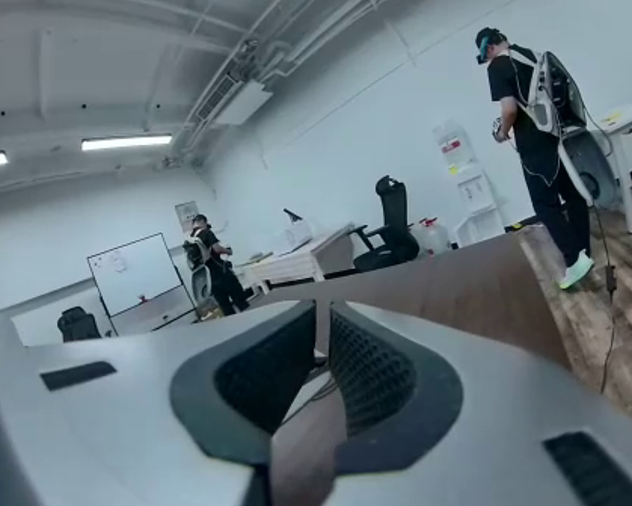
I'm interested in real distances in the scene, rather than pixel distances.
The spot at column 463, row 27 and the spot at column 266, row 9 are 1.97 m apart.
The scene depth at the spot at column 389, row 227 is 1.84 m.
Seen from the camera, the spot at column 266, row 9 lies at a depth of 1.29 m.
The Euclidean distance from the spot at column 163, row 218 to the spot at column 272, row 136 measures 2.54 m.
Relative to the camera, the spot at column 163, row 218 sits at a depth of 3.79 m.
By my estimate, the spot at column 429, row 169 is 2.11 m from the camera.
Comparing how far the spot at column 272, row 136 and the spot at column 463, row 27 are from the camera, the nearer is the spot at column 463, row 27.
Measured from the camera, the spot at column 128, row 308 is 2.90 m away.
